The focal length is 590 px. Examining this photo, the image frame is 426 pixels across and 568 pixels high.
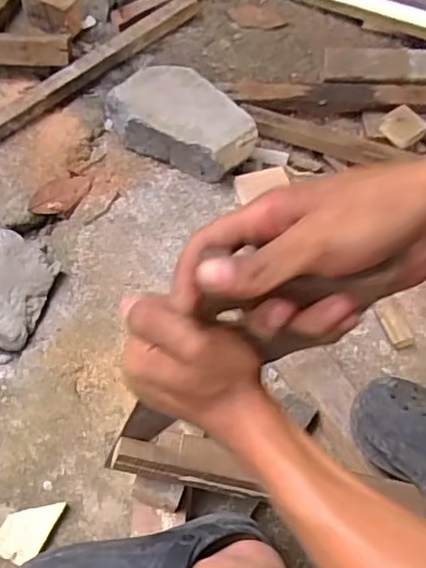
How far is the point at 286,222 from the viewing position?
1.044 feet

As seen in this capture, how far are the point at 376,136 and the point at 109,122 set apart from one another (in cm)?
41.8

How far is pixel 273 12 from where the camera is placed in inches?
45.80

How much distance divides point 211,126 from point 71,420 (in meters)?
0.464

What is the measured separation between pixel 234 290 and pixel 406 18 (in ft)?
3.190

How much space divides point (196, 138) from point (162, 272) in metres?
0.194

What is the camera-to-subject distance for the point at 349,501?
307 millimetres

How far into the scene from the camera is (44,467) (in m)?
0.680

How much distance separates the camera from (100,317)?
798 millimetres

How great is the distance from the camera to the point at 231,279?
0.298 metres

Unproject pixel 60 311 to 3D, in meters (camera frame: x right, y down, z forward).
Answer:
(-0.213, 0.041, 0.798)

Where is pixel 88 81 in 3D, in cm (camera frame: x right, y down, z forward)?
(-20.8, -31.6, 101.2)

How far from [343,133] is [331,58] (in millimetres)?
124

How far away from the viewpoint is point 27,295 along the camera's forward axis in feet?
2.529

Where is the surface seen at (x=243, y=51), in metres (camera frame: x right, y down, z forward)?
(0.042, -0.380, 1.108)

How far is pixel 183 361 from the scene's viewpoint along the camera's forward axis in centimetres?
33.7

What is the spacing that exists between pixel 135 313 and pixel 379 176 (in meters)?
0.146

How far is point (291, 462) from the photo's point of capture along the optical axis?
321 mm
